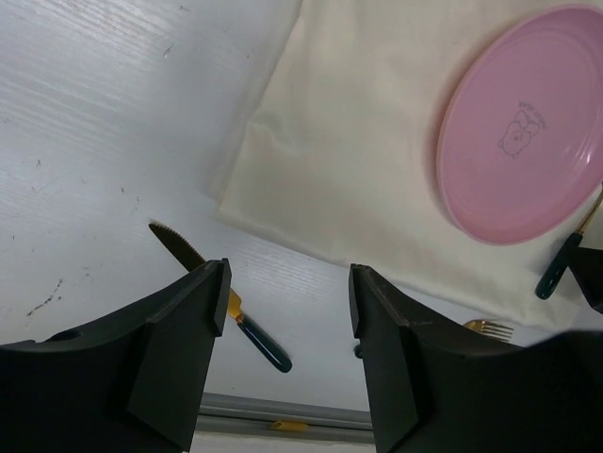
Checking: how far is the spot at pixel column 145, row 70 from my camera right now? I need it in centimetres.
around 23.1 centimetres
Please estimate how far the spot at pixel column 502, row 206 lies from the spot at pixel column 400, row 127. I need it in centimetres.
around 14.4 centimetres
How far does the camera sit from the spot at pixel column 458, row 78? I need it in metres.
around 0.291 metres
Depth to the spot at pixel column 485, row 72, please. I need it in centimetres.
around 29.3 centimetres
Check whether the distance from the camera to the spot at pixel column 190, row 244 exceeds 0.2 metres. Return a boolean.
true
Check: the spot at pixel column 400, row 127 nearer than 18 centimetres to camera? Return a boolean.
false
